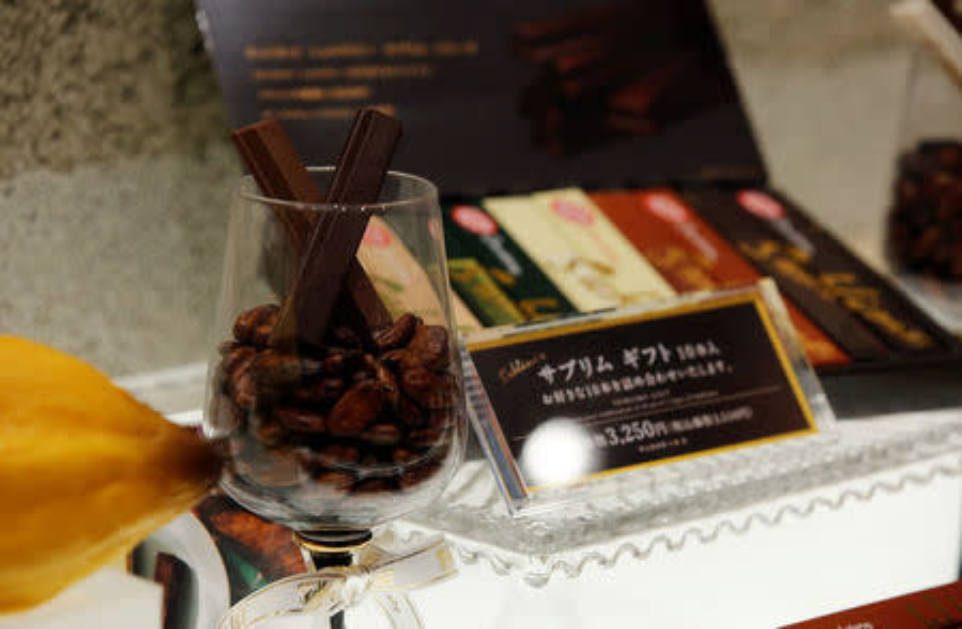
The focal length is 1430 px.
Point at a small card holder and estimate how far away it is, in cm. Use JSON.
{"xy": [635, 392], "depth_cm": 49.3}
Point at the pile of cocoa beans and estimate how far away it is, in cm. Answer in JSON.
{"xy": [338, 405], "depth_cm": 36.2}
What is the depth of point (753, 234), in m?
0.614
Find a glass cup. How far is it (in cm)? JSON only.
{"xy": [336, 386], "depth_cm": 36.3}
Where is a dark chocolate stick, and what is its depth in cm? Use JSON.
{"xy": [340, 236], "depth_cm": 37.1}
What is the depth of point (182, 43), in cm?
58.6
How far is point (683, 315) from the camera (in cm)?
51.4
